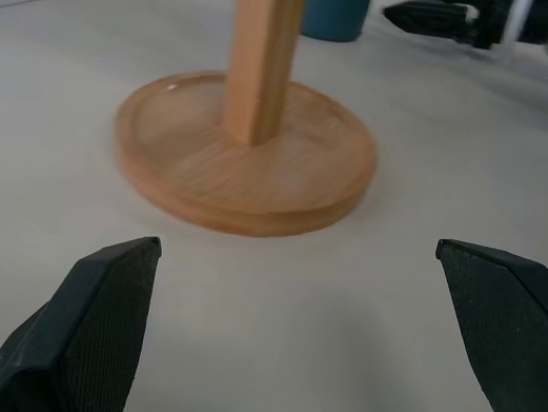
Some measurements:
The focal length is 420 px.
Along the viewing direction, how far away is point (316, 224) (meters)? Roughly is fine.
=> Roughly 0.17 m.
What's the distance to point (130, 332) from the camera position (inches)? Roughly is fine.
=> Roughly 3 in from the viewpoint.
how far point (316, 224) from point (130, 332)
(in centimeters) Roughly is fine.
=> Roughly 11 cm in a straight line.
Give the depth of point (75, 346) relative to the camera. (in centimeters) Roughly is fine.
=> 6 cm from the camera.
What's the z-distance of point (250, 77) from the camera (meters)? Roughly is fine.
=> I'd say 0.18 m.
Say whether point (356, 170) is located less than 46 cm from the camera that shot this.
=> yes
